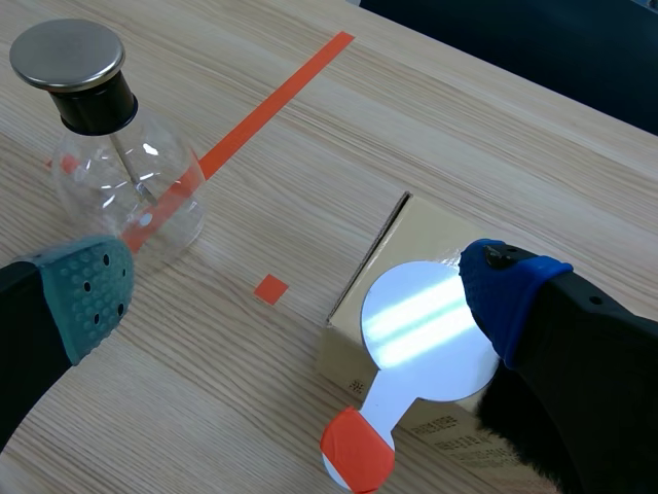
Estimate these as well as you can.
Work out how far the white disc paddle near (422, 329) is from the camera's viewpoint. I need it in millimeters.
approximately 191mm
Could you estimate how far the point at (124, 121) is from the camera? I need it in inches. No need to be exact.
approximately 9in
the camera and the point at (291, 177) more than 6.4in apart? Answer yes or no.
yes
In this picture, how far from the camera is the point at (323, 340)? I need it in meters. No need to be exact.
approximately 0.21m
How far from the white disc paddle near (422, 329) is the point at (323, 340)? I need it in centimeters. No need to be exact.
approximately 5cm
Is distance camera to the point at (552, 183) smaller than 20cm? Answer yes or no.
no
